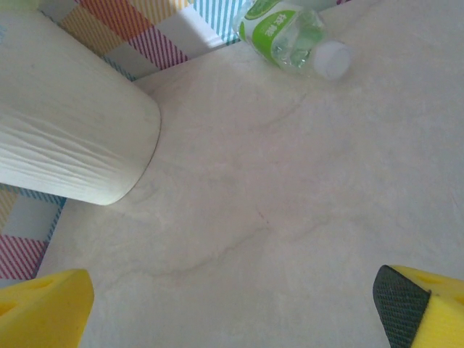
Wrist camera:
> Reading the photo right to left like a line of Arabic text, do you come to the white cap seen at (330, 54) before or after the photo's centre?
before
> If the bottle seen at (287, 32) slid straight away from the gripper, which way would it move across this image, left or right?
right
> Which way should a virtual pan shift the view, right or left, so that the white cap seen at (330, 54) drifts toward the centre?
right
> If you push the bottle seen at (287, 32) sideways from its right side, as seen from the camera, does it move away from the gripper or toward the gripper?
toward the gripper
